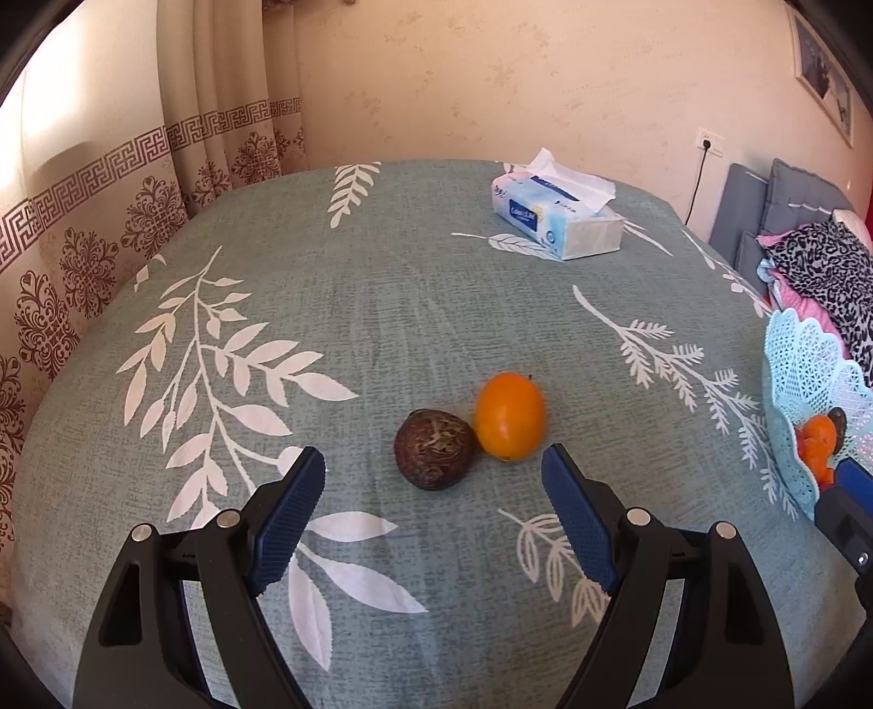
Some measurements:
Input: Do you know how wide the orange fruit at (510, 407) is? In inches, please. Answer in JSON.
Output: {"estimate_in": 1.3}
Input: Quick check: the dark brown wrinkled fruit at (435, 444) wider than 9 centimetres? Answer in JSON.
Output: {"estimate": false}
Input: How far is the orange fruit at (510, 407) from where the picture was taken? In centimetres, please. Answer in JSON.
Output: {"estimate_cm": 14.9}
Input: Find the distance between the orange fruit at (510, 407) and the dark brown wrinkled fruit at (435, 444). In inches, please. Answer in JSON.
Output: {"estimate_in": 1.5}
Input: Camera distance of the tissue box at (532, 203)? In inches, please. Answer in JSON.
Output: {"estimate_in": 11.5}
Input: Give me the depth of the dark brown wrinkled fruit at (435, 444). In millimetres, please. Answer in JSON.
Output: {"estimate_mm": 147}
